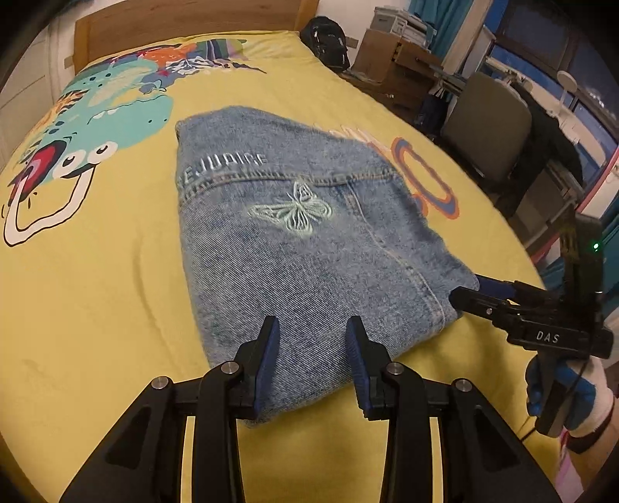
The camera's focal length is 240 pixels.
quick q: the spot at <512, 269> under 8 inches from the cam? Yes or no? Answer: no
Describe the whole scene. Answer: A folded piece of blue denim lies on a bed with a yellow cover printed with colourful cartoon designs. Black gripper jaws reach in from the bottom, and a gloved hand holds another black gripper at the right. A chair, a black bag and some furniture can be seen in the background.
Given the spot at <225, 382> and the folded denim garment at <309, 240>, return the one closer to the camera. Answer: spot at <225, 382>
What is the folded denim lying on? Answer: A bed with a yellow cover
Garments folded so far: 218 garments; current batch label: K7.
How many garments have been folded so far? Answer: So far, 218 garments have been folded.
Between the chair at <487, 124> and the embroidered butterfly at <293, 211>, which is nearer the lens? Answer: embroidered butterfly
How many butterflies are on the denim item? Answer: One
